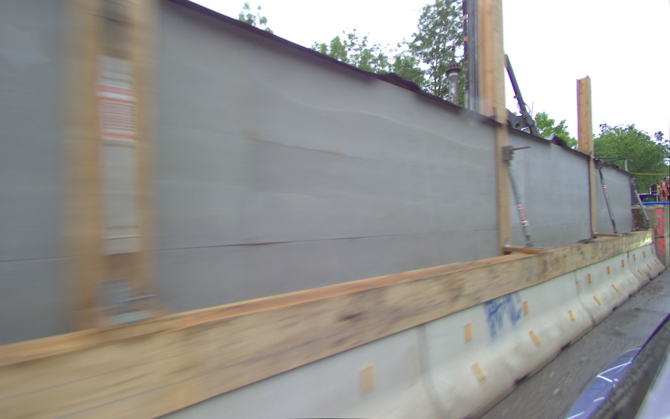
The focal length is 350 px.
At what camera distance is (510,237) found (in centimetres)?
424

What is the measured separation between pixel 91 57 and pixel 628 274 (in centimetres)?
845

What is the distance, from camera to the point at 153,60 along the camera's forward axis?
1.75 meters

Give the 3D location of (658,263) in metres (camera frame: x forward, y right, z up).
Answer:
(8.44, 7.99, -1.34)

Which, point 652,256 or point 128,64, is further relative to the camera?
point 652,256

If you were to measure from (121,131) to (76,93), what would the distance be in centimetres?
25

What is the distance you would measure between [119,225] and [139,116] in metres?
0.53

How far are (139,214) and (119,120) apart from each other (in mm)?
440

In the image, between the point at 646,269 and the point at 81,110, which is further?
the point at 646,269

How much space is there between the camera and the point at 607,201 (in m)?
7.54

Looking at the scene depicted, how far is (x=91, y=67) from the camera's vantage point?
158 centimetres

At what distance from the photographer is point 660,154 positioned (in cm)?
5038

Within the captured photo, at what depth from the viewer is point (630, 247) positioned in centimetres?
669

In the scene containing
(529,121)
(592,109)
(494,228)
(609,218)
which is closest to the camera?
(494,228)

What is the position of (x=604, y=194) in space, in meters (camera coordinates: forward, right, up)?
(7.43, 5.87, 0.23)

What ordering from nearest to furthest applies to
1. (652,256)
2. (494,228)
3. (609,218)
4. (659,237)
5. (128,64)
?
(128,64) < (494,228) < (609,218) < (652,256) < (659,237)

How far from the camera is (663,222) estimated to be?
9.17 meters

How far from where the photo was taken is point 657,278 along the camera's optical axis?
7685mm

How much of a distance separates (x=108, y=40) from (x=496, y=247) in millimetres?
4060

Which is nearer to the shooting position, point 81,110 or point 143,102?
point 81,110

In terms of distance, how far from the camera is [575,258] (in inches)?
181

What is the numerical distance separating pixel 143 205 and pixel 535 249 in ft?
16.2

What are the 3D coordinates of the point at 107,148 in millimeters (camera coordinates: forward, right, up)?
(1628, -1050, 258)
